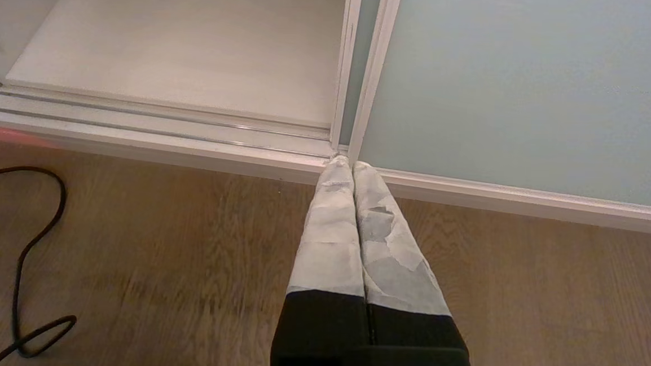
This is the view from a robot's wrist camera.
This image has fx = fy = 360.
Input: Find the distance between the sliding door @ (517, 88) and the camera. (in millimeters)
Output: 479 mm
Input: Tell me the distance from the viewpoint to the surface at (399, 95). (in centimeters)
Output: 51.2 cm
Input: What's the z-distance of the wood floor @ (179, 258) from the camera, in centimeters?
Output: 68.0 cm
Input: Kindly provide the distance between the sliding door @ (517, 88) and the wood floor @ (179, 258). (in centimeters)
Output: 62.0 cm
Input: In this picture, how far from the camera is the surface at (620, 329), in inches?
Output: 27.2 in
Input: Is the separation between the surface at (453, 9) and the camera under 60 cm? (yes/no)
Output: yes
